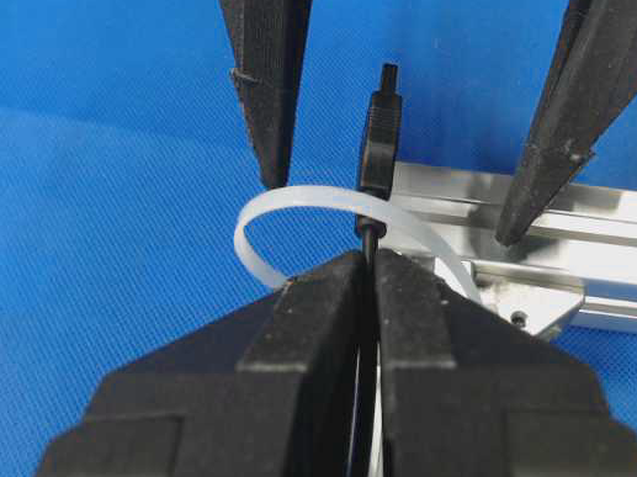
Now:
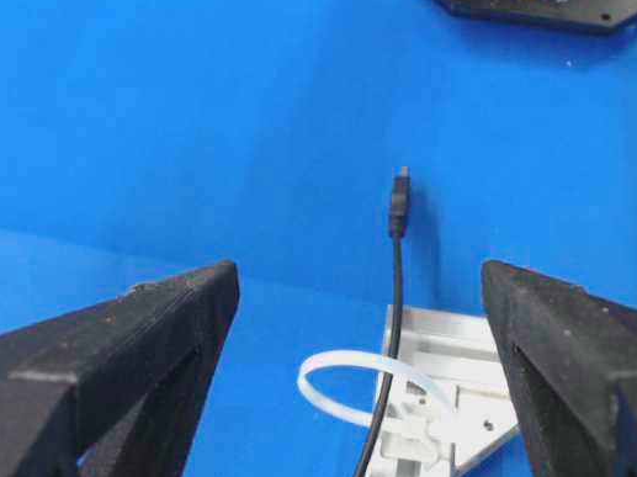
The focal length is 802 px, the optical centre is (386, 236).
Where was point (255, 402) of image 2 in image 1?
[183, 313]
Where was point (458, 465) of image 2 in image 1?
hidden
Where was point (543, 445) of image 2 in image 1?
on the gripper
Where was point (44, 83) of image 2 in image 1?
out of view
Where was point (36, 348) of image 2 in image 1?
on the gripper
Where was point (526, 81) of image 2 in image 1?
out of view
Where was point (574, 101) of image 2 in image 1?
out of view
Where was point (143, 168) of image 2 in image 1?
[39, 12]
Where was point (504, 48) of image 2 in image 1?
out of view
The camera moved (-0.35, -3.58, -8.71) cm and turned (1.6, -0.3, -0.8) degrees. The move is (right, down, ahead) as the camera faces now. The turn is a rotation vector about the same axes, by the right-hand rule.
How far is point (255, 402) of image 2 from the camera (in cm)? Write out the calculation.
In image 1: (183, 313)
Lens distortion: small
Without the rotation = (183, 313) rotated by (-1.6, 0.3, 0.8) degrees = (186, 333)
Parallax in x = 186 - 255 = -69 px
Pixels from centre = 186 - 386 = -200 px
Depth = (focal length × move right - pixels from centre × move ahead) / parallax = (802 × (-0.35) - (-200) × (-8.71)) / (-69) = (-280.7 - 1742) / (-69) = -2022.7 / (-69) = 29.3 cm
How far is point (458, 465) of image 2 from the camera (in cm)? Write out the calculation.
In image 1: hidden, so can't triangulate
Depth by eye ≈ 25.8 cm
